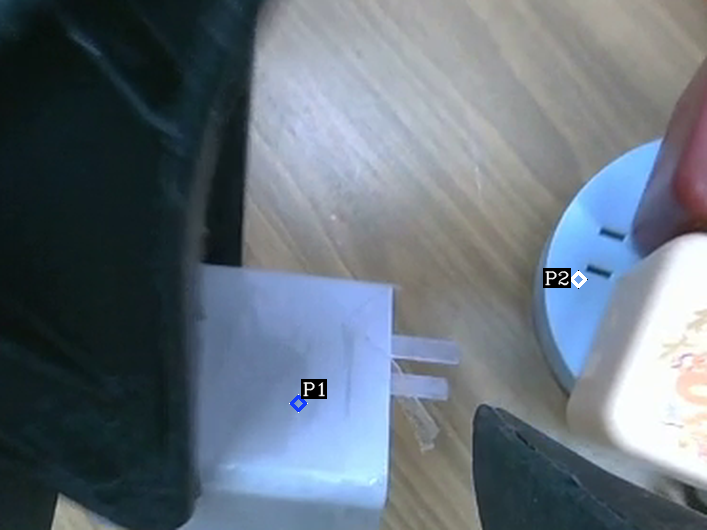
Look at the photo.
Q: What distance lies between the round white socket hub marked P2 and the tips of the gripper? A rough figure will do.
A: 14 cm
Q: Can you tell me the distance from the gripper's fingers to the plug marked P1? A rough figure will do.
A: 1 cm
